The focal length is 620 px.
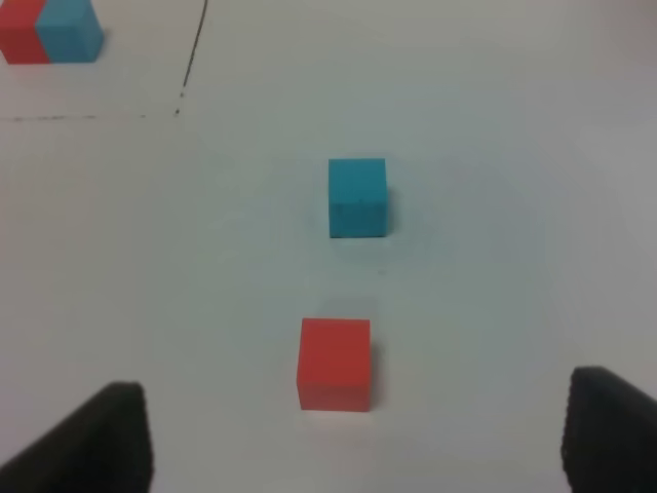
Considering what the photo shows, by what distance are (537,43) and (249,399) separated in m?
0.402

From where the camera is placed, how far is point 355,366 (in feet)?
1.059

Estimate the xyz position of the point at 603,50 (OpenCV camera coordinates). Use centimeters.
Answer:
(23.9, -17.2, 53.9)

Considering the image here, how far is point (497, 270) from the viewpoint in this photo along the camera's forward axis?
0.398 metres

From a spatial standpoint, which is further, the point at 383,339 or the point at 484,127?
the point at 484,127

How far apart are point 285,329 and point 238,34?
0.316 m

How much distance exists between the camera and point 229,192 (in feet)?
1.465

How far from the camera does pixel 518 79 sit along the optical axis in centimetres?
51.8

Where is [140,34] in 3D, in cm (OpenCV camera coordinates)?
(-17.0, -19.7, 57.1)

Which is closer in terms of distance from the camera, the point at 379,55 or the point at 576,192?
the point at 576,192

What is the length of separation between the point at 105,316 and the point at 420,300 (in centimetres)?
19.5

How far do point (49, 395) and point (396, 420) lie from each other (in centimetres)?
19.5

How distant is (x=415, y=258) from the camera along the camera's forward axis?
40.6 centimetres

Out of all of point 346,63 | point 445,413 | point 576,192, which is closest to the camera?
point 445,413

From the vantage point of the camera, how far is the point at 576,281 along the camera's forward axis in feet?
1.285

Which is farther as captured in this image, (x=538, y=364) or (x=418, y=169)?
(x=418, y=169)

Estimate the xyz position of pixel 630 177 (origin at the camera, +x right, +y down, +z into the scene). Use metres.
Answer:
(0.217, -0.052, 0.446)

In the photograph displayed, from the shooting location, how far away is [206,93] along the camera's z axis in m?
0.516

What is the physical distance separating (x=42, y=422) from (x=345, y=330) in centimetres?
17.4

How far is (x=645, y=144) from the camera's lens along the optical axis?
46.6cm

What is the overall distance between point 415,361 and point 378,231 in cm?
9.5

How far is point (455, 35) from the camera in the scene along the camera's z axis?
0.558 m

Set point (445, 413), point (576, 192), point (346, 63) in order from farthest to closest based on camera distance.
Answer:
point (346, 63), point (576, 192), point (445, 413)
